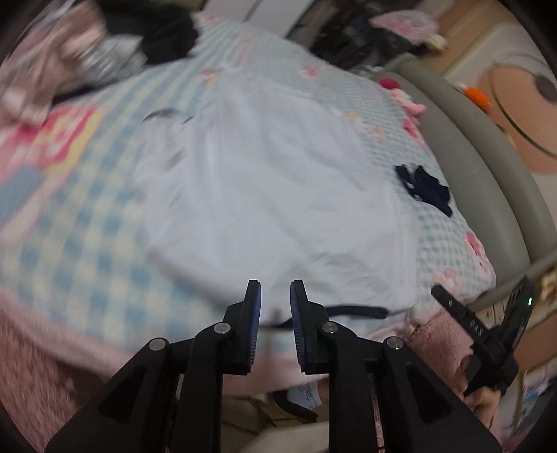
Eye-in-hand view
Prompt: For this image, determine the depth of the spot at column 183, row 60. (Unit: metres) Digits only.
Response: 0.305

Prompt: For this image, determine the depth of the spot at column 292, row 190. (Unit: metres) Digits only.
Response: 0.243

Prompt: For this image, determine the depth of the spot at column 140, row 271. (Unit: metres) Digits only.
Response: 0.127

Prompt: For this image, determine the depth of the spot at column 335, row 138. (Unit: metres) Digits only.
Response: 0.404

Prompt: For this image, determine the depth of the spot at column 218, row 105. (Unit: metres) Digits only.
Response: 0.273

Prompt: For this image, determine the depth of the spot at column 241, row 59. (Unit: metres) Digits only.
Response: 0.456

